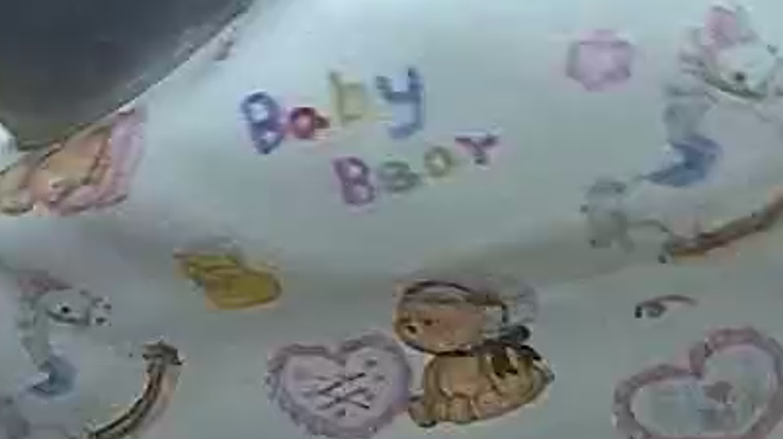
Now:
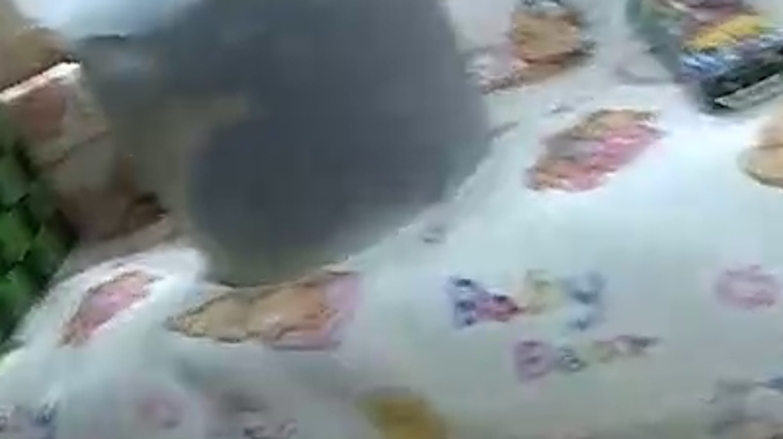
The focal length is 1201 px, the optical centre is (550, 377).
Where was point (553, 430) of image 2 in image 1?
[400, 264]
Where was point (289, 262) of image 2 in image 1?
[80, 110]
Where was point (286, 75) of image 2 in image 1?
out of view
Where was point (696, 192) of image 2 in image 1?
out of view
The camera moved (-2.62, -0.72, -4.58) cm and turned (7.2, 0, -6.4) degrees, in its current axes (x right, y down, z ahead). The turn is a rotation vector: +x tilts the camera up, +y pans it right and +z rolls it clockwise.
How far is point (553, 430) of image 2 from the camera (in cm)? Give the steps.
Match in image 1: (400, 264)
Lens distortion: small
Without the rotation = (400, 264) rotated by (-7.2, 0, 6.4) degrees = (406, 399)
Parallax in x = 406 - 553 = -147 px
Pixels from centre = 406 - 550 = -144 px
Depth = (focal length * move right - pixels from centre * move ahead) / parallax = (1201 * (-2.62) - (-144) * (-4.58)) / (-147) = (-3146.62 - 659.52) / (-147) = -3806.14 / (-147) = 25.9 cm
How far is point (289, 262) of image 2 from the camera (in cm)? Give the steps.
Match in image 1: (80, 110)
Lens distortion: too large to triangulate
Depth ~ 26.0 cm
